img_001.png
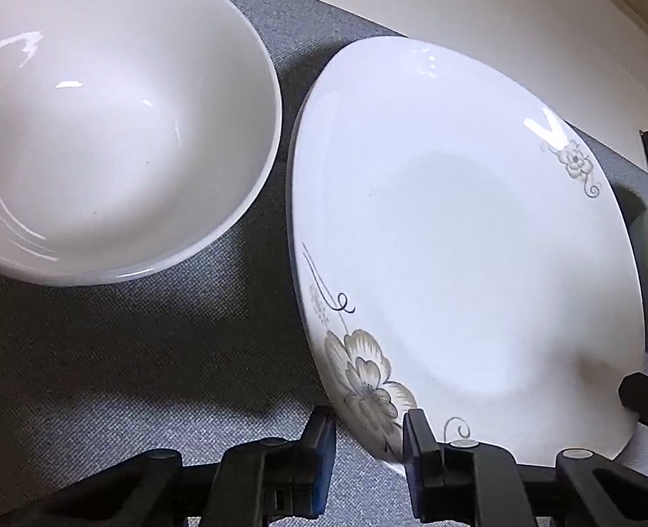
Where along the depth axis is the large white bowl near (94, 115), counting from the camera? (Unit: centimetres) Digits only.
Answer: 18.1
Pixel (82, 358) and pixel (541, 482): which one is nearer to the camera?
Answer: pixel (541, 482)
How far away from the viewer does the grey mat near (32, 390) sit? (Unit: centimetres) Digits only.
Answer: 15.2
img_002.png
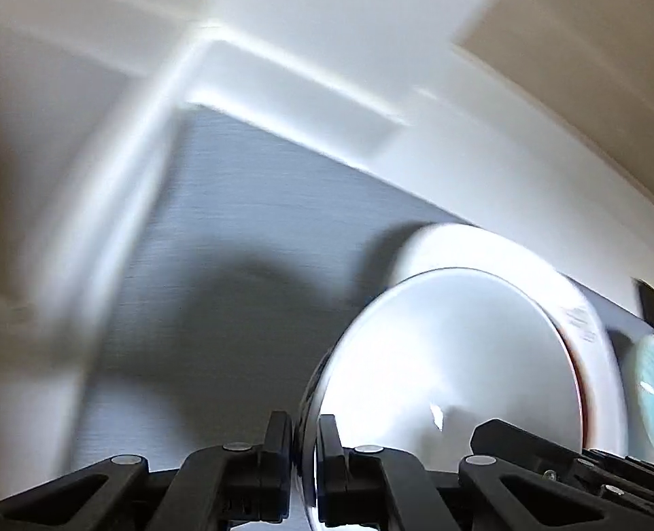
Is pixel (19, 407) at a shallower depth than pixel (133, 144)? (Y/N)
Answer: Y.
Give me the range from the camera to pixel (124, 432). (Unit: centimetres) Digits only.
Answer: 21.3
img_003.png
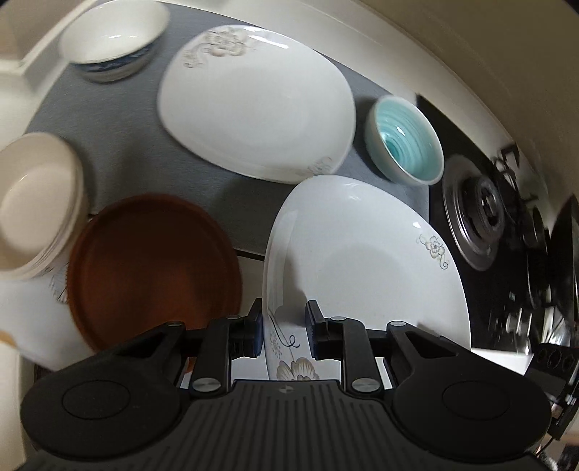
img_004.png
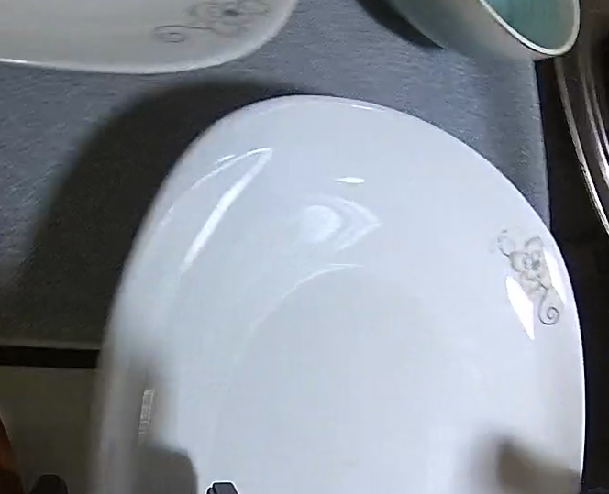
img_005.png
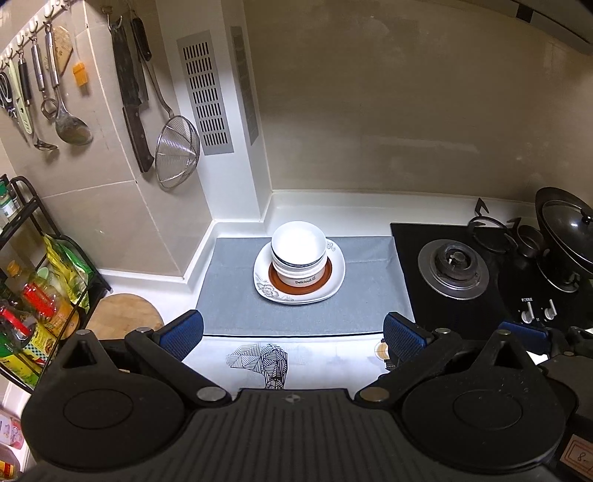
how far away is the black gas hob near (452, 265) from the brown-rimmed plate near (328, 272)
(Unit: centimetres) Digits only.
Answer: 31.2
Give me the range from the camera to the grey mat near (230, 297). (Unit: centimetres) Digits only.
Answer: 64.3
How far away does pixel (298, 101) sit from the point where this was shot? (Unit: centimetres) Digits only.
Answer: 66.6
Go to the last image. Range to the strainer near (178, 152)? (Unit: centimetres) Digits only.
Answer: 50.6
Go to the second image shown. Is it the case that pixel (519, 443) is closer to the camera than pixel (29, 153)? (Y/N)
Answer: Y.
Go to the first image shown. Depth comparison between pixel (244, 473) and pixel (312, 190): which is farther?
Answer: pixel (312, 190)
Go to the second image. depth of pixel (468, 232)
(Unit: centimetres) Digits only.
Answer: 33.5
